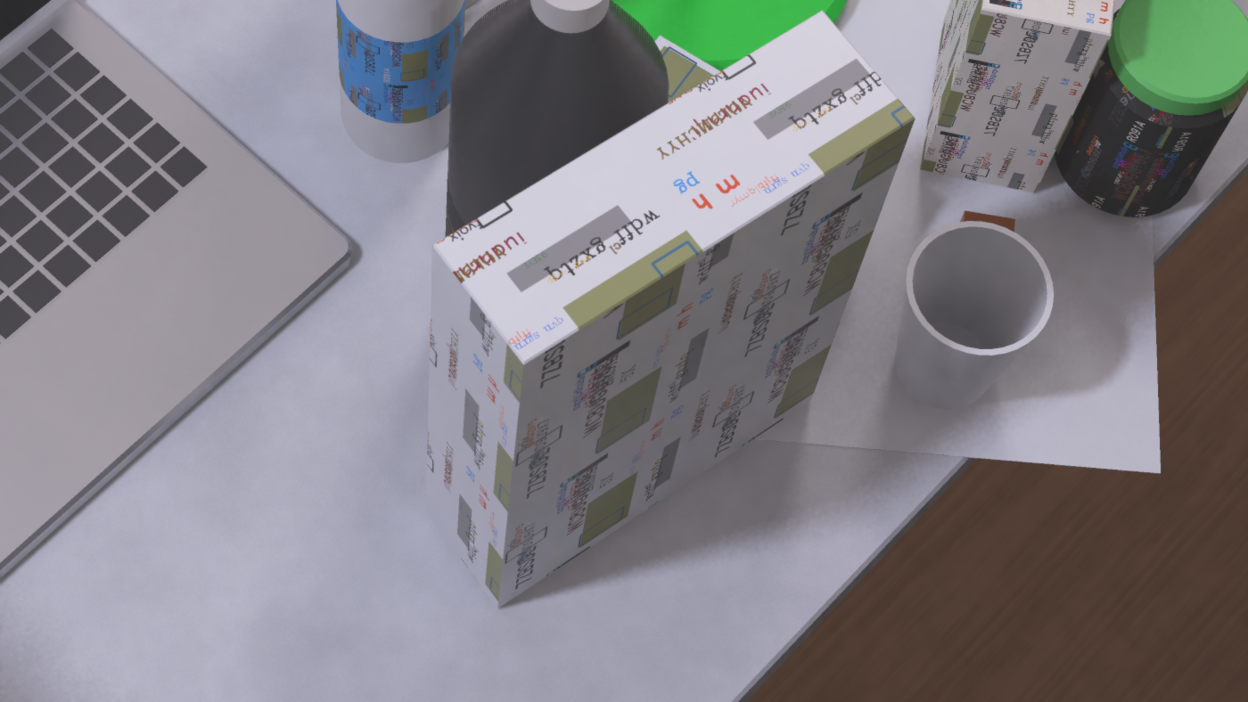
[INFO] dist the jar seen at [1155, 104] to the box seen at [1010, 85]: 6.8 centimeters
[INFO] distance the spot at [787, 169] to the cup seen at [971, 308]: 29.4 centimeters
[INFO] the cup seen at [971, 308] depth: 122.8 centimeters
